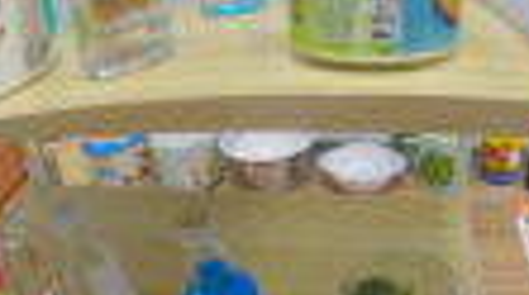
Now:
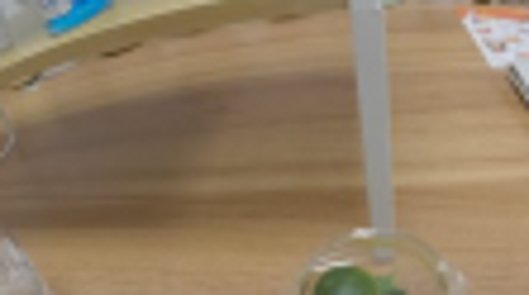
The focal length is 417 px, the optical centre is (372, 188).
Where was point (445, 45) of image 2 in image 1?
[500, 258]
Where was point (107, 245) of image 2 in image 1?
out of view
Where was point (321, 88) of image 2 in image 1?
out of view
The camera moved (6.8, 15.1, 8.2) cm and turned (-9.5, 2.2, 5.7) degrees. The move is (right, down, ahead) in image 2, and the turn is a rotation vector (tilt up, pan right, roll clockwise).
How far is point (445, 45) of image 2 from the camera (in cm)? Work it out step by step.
Match in image 1: (500, 258)
Lens distortion: too large to triangulate
Depth ≈ 45.1 cm
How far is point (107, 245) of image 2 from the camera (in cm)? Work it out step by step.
Match in image 1: out of view, so can't triangulate
Depth ≈ 25.9 cm
